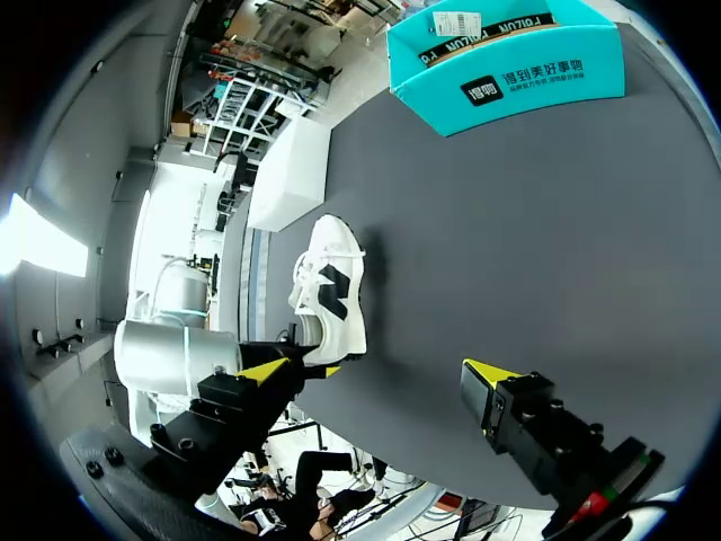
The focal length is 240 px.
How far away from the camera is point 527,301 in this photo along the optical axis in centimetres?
28.2

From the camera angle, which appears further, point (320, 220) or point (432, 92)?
point (320, 220)

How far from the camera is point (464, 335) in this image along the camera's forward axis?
34.8cm

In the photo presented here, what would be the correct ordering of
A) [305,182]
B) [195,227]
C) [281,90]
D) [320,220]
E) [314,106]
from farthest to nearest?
[195,227] > [314,106] > [281,90] > [305,182] > [320,220]

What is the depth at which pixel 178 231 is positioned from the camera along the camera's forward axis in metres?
3.35

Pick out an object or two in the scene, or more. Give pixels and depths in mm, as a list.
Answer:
- shoe [329,291]: 403 mm

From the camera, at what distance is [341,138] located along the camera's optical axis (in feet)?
2.16

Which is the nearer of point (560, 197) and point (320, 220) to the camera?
point (560, 197)

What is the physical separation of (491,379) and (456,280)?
1.011 feet

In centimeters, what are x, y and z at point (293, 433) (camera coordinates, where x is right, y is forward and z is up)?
(-111.0, 249.2, -206.4)

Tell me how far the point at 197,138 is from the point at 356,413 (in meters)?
5.74

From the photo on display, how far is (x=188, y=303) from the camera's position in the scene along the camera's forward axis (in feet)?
0.93

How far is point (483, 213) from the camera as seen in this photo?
0.34 meters

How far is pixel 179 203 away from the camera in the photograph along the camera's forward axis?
3336 mm

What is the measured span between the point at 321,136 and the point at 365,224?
1.361 ft

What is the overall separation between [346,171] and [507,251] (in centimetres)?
48.9

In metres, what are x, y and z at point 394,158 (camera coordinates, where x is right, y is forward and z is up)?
(0.039, 0.486, 0.268)

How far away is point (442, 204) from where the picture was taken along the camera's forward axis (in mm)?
395
